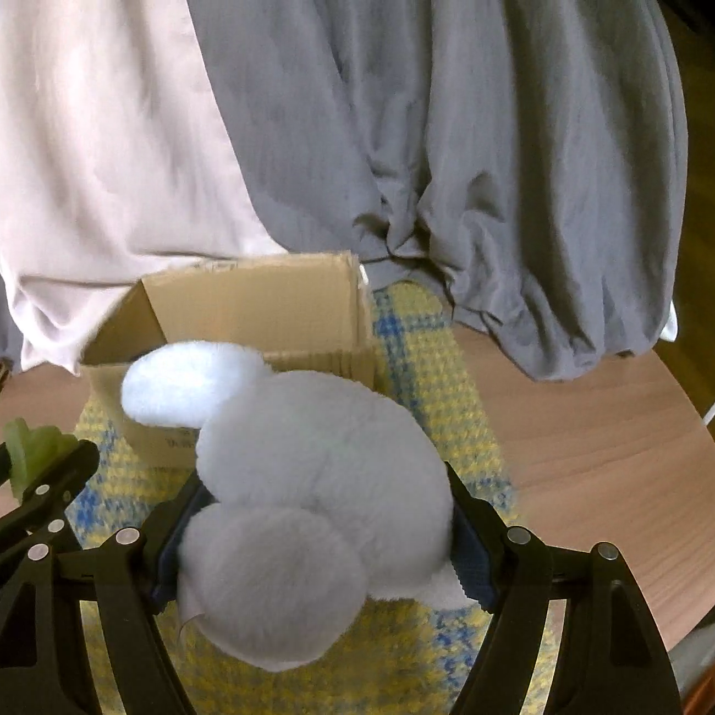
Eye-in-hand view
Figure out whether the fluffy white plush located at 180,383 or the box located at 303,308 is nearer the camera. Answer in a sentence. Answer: Of the fluffy white plush located at 180,383 and the box located at 303,308, the one nearer the lens is the fluffy white plush.
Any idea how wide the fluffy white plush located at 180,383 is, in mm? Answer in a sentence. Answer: The span of the fluffy white plush located at 180,383 from edge to edge is 30 mm.
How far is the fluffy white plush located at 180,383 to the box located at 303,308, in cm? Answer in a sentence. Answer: The Euclidean distance from the fluffy white plush located at 180,383 to the box located at 303,308 measures 25.9 cm.
